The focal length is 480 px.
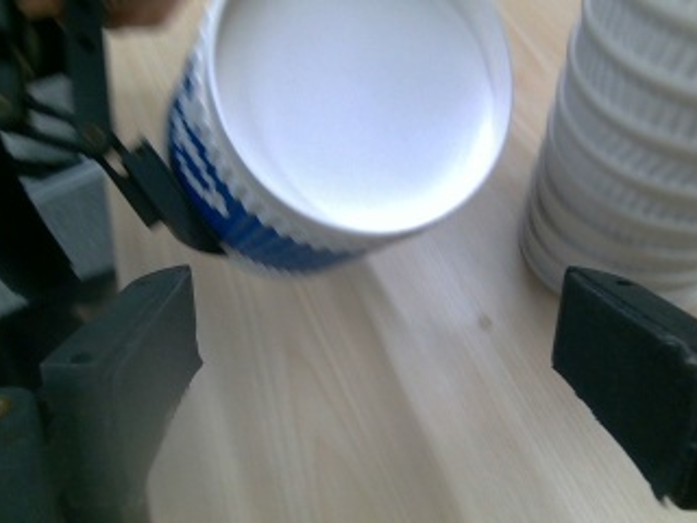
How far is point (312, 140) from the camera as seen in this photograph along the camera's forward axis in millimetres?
84

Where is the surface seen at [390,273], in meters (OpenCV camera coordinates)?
(0.019, 0.005, 0.215)

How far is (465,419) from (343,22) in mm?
146

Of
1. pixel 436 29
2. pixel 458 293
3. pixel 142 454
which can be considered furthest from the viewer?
pixel 458 293

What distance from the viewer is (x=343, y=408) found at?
0.187m

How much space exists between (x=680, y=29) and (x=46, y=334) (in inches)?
13.29

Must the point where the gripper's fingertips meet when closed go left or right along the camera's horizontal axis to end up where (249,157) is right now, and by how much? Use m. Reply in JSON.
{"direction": "left", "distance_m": 0.022}

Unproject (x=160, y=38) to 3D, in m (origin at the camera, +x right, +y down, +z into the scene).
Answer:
(-0.141, -0.167, 0.347)

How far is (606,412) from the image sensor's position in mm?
85

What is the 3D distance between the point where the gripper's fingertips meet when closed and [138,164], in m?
0.071

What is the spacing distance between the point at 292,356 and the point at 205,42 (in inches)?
5.77

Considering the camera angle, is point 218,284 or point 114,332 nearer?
point 114,332

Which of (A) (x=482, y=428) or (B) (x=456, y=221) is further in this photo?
(B) (x=456, y=221)

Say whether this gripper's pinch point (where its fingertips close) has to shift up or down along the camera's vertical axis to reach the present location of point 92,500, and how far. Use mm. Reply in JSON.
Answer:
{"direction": "down", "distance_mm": 25}

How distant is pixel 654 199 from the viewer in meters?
0.135

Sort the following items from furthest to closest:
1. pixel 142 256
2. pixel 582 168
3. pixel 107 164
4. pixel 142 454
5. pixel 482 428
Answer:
pixel 142 256, pixel 482 428, pixel 582 168, pixel 107 164, pixel 142 454

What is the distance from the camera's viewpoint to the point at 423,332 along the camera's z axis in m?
0.199

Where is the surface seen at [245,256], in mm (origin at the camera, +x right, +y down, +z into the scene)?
(-27, -1, 124)

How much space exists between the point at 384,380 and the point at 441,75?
0.425ft

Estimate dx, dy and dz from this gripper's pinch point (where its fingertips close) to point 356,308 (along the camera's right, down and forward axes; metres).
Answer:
(-0.002, 0.014, 0.096)

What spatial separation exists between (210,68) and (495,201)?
7.01 inches

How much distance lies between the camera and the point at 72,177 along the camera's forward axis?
1134 millimetres

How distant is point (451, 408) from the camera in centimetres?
18.2

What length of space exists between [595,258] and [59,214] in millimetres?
1193

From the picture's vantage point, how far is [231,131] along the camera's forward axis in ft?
0.258

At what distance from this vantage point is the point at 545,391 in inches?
7.09
